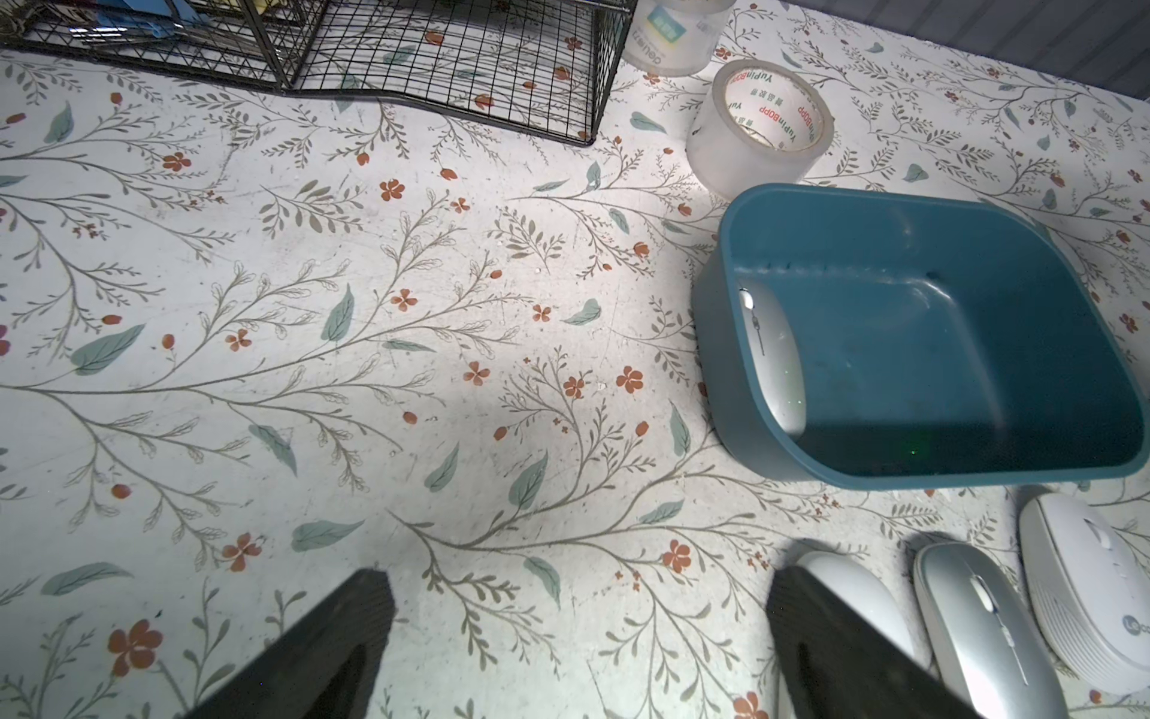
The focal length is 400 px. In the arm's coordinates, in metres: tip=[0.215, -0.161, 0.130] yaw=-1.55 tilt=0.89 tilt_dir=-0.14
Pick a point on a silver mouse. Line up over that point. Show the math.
Silver mouse: pixel (772, 348)
Spot straight below the gripper: (530, 562)
Gap right in the image: about 0.133 m
Gap up in the image: about 0.105 m
Image right, in the arm's axes = (cos(yaw), sin(yaw)) = (cos(-1.55), sin(-1.55)) = (0.021, -1.000)
Image up, in the arm's axes = (-sin(yaw), cos(yaw)) = (1.000, 0.021)
Move = gap right * image right + gap up * image up = 0.133 * (0.021, -1.000) + 0.105 * (1.000, 0.021) = (0.108, -0.131) m
New position = tip + move = (0.215, -0.161) + (0.108, -0.131) = (0.323, -0.292) m
Distance to move = sqrt(0.108^2 + (-0.131)^2) = 0.170 m
Lined up before moving (within 0.02 m)? 0.170 >= 0.02, so no
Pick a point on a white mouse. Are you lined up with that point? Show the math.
White mouse: pixel (840, 573)
Spot straight below the gripper: (530, 562)
Gap right in the image: about 0.160 m
Gap up in the image: about -0.006 m
Image right, in the arm's axes = (cos(yaw), sin(yaw)) = (cos(-1.55), sin(-1.55)) = (0.021, -1.000)
Image up, in the arm's axes = (-sin(yaw), cos(yaw)) = (1.000, 0.021)
Move = gap right * image right + gap up * image up = 0.160 * (0.021, -1.000) + (-0.006) * (1.000, 0.021) = (-0.003, -0.160) m
New position = tip + move = (0.215, -0.161) + (-0.003, -0.160) = (0.212, -0.321) m
Distance to move = sqrt((-0.003)^2 + (-0.160)^2) = 0.160 m
Lined up (within 0.02 m)? 0.160 >= 0.02, so no
